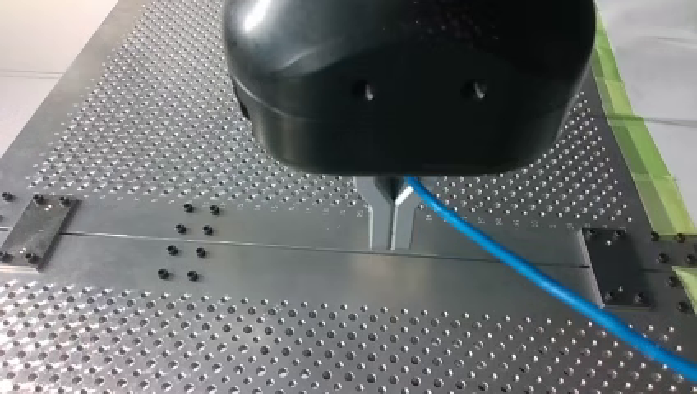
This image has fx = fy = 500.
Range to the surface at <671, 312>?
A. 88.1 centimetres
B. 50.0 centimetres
B
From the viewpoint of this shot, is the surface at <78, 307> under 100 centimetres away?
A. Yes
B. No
A
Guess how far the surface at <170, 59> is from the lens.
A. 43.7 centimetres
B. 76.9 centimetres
B
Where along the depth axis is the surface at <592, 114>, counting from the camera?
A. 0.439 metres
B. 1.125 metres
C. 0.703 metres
C
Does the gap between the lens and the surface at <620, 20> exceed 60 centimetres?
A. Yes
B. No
A
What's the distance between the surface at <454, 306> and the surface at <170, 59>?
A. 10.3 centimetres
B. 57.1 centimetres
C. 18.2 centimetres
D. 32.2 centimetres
B
